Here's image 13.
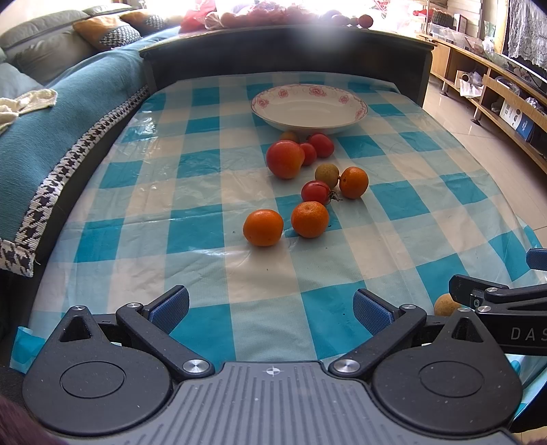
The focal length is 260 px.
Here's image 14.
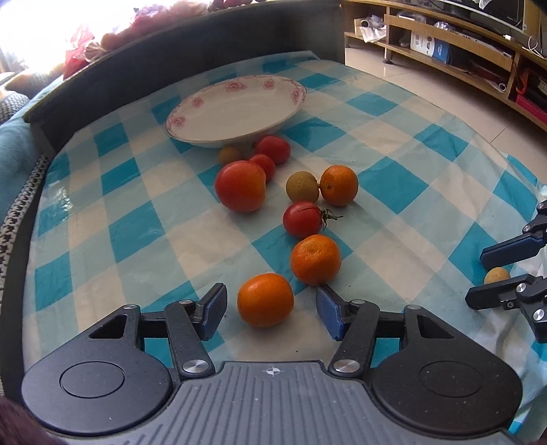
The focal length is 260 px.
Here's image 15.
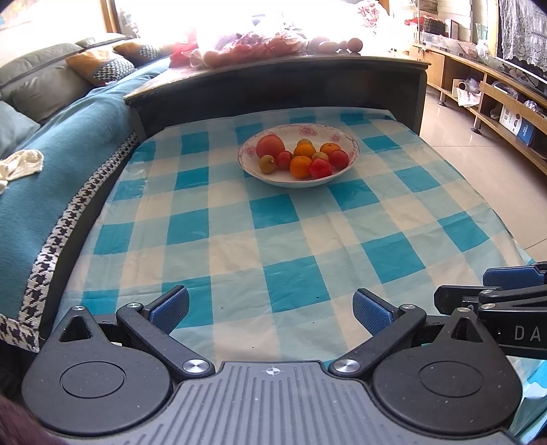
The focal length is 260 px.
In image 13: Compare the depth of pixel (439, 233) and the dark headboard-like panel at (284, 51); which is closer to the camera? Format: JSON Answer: {"answer": "pixel (439, 233)"}
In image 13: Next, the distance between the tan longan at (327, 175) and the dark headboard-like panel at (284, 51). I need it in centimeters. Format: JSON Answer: {"answer_cm": 34.0}
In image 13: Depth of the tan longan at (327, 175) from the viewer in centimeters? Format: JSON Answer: {"answer_cm": 26.2}
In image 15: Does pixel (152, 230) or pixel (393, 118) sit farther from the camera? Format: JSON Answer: {"answer": "pixel (393, 118)"}
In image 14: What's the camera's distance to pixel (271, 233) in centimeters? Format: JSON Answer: {"answer_cm": 20.4}
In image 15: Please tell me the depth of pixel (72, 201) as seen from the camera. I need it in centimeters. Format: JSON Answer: {"answer_cm": 28.2}
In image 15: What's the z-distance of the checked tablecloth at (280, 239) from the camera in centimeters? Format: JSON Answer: {"answer_cm": 29.0}
